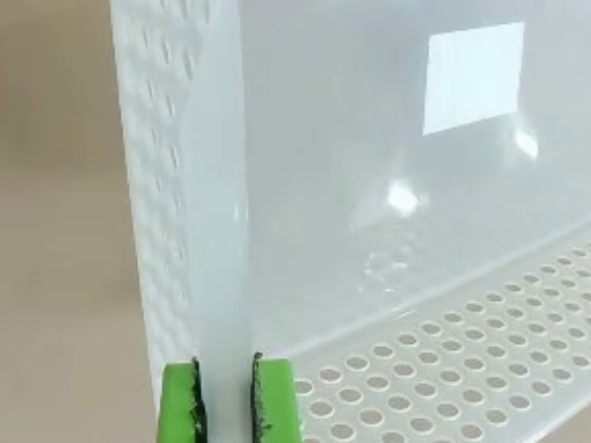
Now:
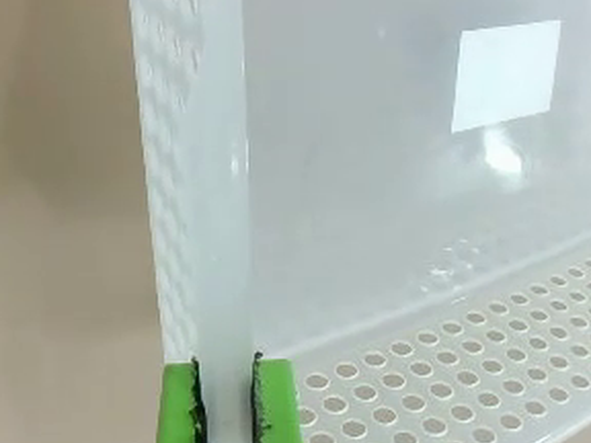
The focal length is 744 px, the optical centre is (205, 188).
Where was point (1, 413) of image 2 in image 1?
[30, 396]
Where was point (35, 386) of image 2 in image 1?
[67, 370]
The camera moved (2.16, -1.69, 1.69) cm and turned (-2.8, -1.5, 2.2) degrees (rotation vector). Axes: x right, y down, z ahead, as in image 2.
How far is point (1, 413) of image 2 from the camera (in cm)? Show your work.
Match in image 1: (30, 396)
Lens distortion: too large to triangulate
Depth by eye ≈ 29.0 cm
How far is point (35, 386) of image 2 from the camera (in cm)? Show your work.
Match in image 1: (67, 370)
Lens distortion: too large to triangulate
Depth by eye ≈ 28.8 cm
